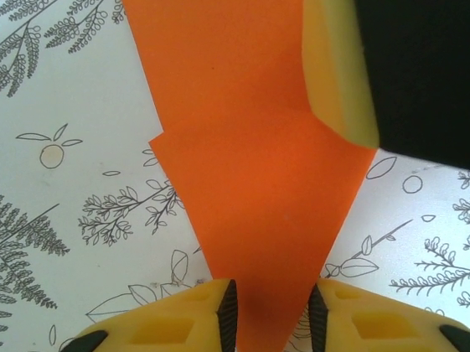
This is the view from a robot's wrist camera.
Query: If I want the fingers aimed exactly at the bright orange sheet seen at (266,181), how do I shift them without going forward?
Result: left 0.2 centimetres / up 2.3 centimetres
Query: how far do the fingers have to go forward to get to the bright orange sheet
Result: 2.4 centimetres
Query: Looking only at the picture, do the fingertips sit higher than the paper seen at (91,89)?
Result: no
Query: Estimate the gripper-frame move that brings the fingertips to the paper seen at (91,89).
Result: left 6.1 centimetres / up 5.0 centimetres / forward 4.0 centimetres
